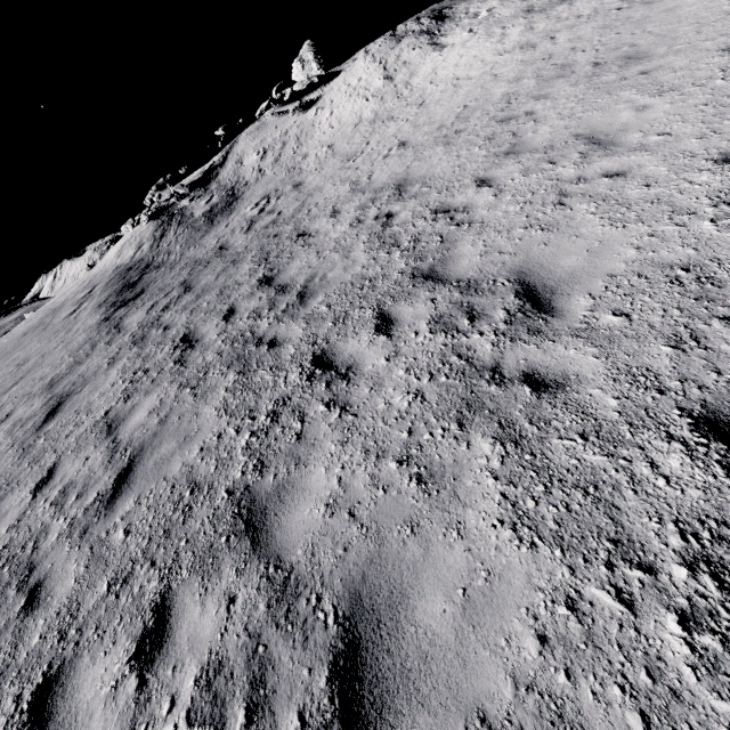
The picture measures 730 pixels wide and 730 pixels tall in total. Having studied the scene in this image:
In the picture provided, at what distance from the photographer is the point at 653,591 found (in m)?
2.15

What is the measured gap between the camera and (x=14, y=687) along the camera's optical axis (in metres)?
3.29

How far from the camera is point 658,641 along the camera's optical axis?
6.55 ft

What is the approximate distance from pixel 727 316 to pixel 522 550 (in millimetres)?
2735

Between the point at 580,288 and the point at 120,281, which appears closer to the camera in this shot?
the point at 580,288

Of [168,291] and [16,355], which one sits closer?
[168,291]

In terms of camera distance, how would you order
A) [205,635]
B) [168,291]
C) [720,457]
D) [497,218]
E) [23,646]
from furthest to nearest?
[168,291] → [497,218] → [23,646] → [205,635] → [720,457]

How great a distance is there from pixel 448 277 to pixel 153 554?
16.4 feet

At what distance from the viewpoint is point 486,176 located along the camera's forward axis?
24.0 feet

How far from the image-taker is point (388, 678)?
2.32m

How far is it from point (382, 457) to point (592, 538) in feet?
5.82

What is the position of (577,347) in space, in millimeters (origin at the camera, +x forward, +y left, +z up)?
(3576, -2084, 173)

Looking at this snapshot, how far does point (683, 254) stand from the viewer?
3.85 metres

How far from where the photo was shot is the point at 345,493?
135 inches

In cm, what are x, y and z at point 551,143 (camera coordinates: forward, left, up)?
(709, -362, 431)

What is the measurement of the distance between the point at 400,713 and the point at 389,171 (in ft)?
36.4

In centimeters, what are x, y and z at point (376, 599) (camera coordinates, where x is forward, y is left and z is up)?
(268, -9, -172)

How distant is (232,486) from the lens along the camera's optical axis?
407 cm

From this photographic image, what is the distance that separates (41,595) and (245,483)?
8.23ft

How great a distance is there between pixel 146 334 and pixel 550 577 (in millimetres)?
9410

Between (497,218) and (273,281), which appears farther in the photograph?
(273,281)

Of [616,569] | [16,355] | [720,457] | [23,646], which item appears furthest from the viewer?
[16,355]

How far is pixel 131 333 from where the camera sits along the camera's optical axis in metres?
9.34
